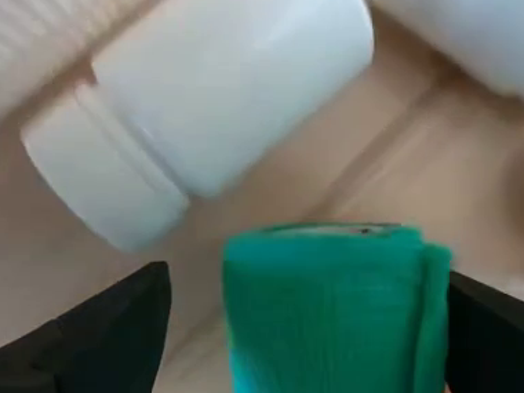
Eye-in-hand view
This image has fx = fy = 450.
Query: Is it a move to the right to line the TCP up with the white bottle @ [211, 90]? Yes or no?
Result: no
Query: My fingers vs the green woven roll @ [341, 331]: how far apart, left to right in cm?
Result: 0.7 cm right
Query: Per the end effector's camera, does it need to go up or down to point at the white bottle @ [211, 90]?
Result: up
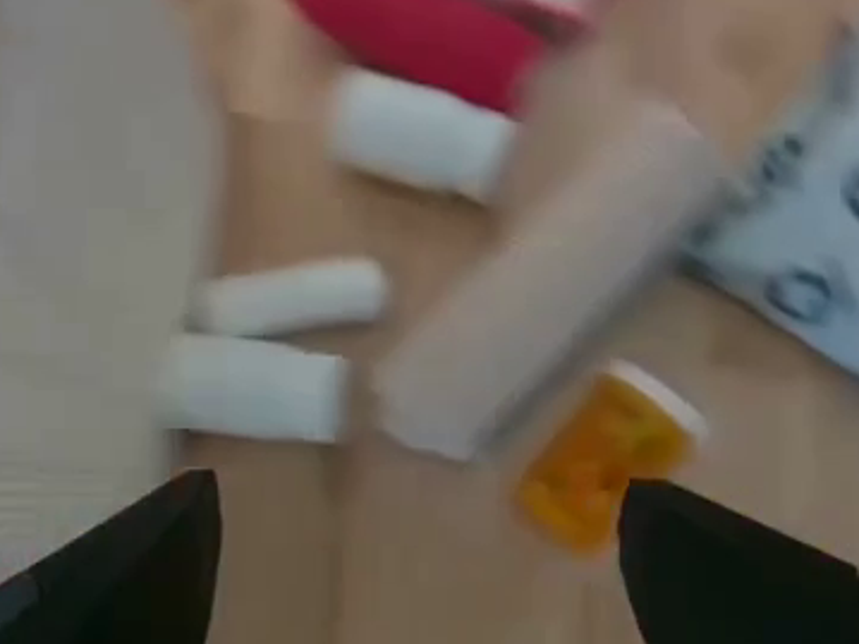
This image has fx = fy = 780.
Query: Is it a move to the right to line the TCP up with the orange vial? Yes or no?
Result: yes
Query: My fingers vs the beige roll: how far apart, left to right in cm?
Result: 6.5 cm right
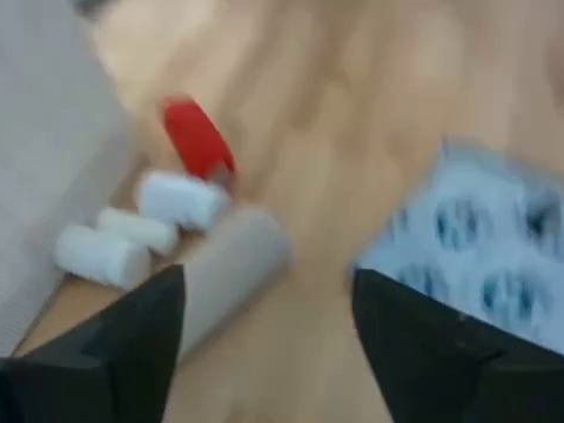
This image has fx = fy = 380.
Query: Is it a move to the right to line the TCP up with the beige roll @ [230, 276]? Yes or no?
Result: no
